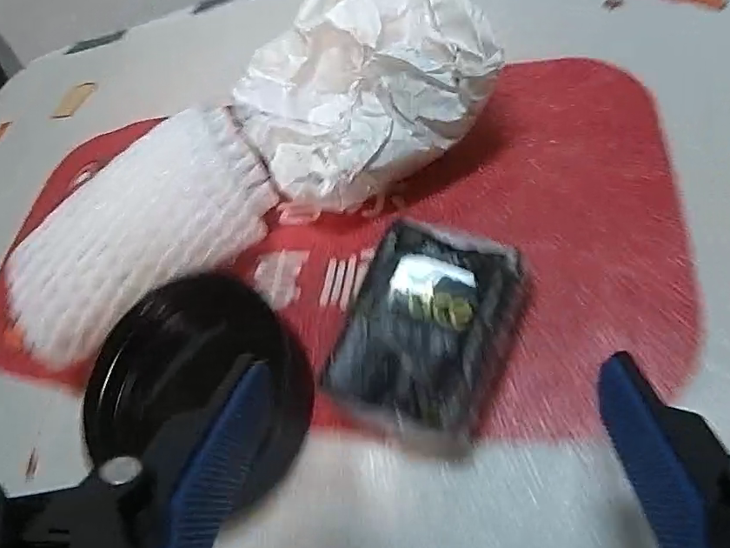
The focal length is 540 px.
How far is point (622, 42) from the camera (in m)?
0.248
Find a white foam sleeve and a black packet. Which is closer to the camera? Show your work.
White foam sleeve: pixel (132, 235), depth ≈ 18.9 cm
Black packet: pixel (428, 330), depth ≈ 15.6 cm
Depths: 15.6 < 18.9
Answer: black packet
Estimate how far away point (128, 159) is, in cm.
20.0
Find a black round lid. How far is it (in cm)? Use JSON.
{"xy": [175, 357], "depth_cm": 18.5}
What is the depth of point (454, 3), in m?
0.214
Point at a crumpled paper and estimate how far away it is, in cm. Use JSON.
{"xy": [367, 96], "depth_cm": 21.4}
